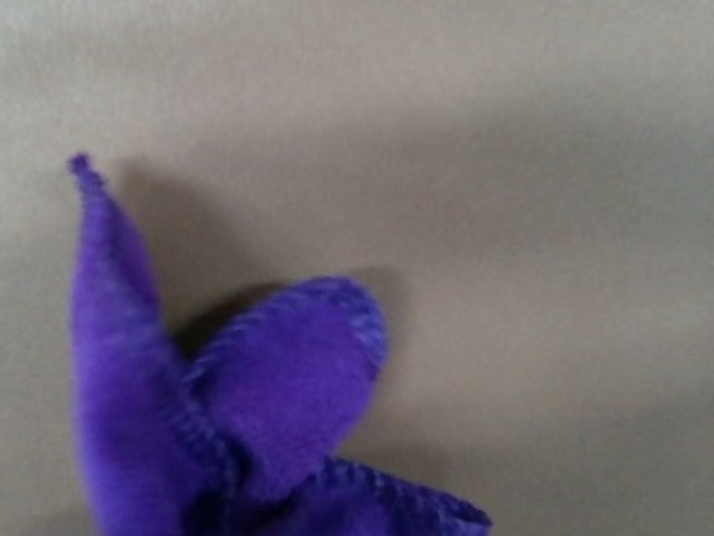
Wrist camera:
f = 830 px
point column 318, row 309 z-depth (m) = 0.144
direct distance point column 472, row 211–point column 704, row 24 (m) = 0.050
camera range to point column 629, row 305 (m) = 0.156
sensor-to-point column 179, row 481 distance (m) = 0.127
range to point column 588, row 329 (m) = 0.156
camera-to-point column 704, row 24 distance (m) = 0.147
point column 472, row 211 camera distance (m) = 0.151
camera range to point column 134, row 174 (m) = 0.147
